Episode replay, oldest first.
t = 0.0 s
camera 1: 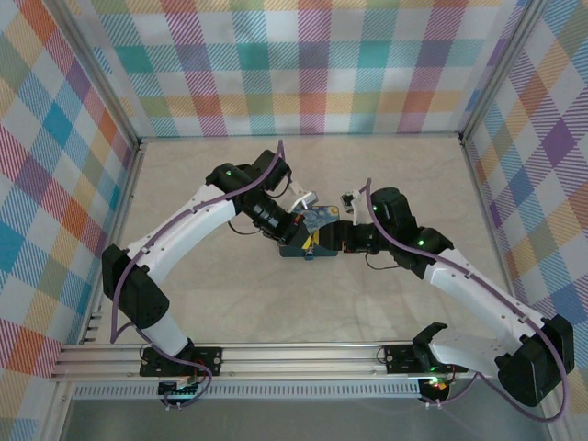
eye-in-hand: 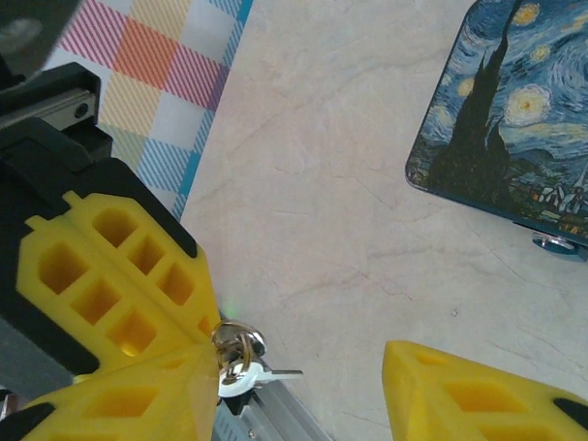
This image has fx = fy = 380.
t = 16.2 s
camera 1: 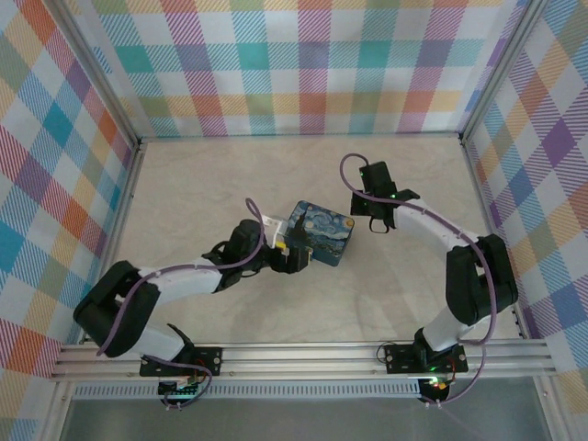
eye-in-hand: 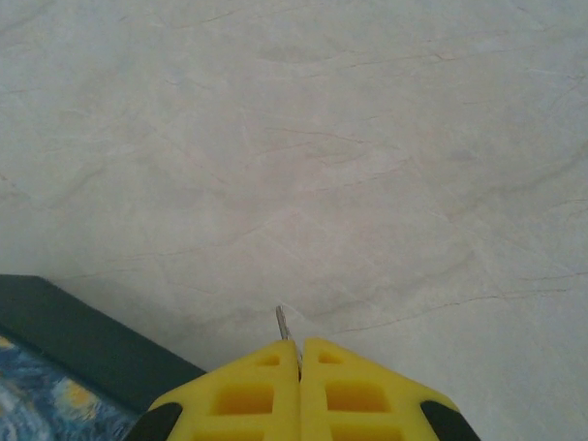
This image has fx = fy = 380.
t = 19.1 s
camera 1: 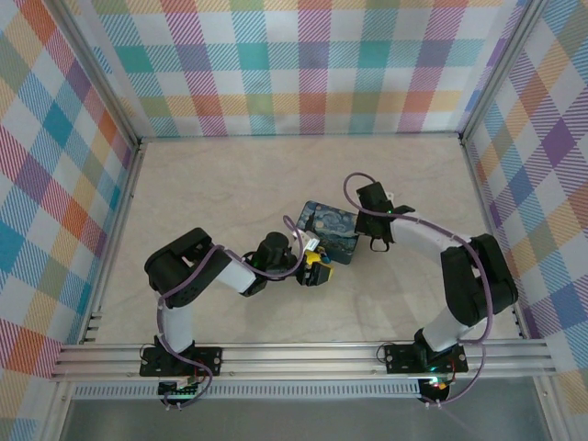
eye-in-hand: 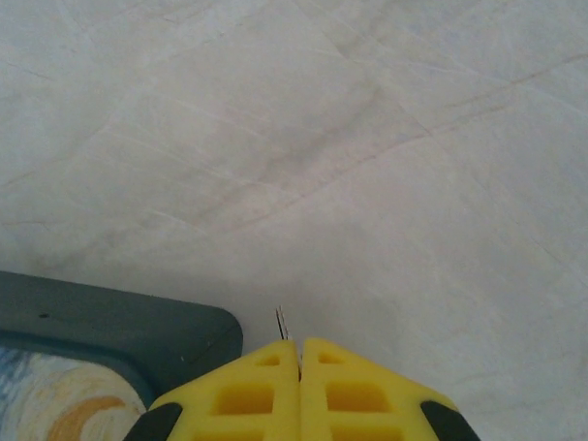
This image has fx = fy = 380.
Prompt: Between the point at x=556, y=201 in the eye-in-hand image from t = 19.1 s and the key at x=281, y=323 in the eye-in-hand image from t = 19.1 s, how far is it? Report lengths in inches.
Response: ~4.4 in

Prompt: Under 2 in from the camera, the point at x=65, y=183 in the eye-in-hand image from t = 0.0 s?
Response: no

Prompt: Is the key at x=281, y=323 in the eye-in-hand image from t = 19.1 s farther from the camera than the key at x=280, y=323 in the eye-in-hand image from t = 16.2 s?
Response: no

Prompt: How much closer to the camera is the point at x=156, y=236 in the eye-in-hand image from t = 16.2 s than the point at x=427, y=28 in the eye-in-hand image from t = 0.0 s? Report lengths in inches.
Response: 5.5 in

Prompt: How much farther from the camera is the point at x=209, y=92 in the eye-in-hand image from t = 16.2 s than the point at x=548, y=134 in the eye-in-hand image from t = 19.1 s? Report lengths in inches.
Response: 3.5 in

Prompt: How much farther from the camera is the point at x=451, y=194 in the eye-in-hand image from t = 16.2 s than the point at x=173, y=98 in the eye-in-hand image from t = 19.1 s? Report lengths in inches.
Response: 1.9 in

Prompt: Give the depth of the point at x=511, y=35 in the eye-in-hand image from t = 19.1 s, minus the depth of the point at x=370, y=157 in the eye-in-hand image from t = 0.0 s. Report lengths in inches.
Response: -9.3 in

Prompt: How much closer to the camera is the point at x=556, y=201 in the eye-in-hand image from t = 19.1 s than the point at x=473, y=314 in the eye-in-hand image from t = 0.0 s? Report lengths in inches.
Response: 5.5 in

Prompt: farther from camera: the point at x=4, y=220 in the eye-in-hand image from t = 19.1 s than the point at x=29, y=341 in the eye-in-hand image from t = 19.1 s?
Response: yes

